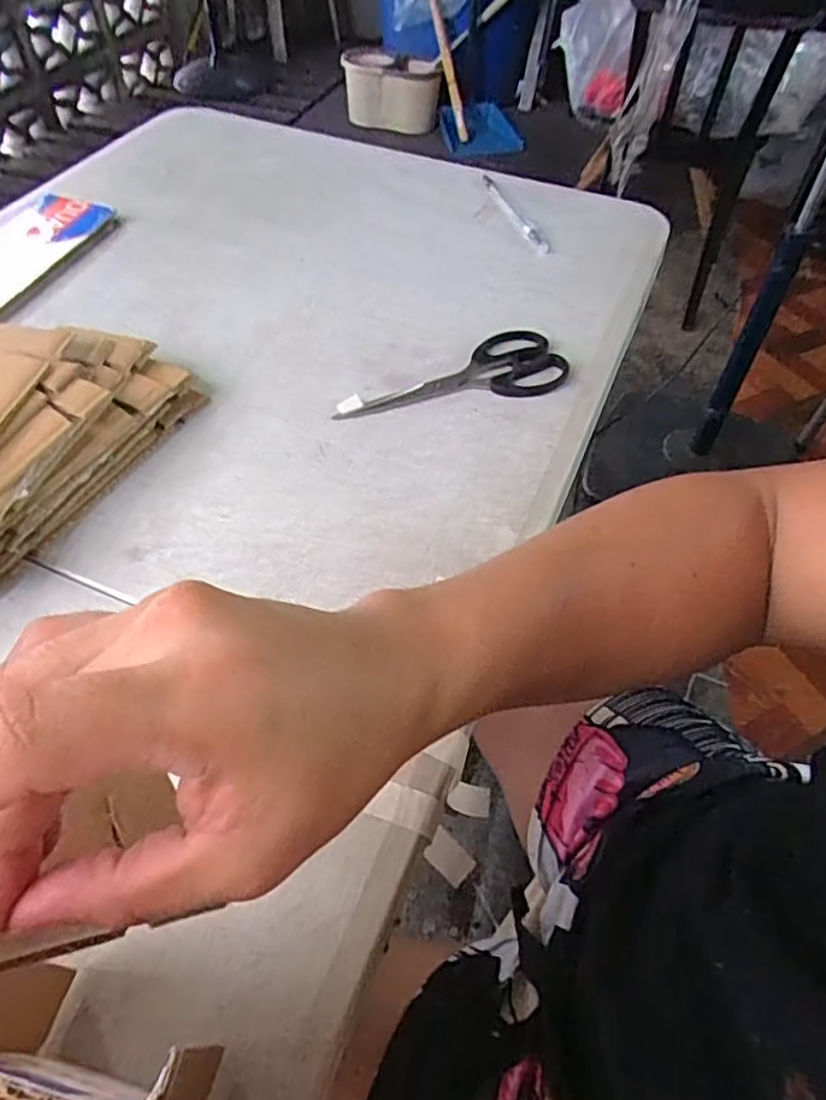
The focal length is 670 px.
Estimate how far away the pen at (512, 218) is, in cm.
65.7
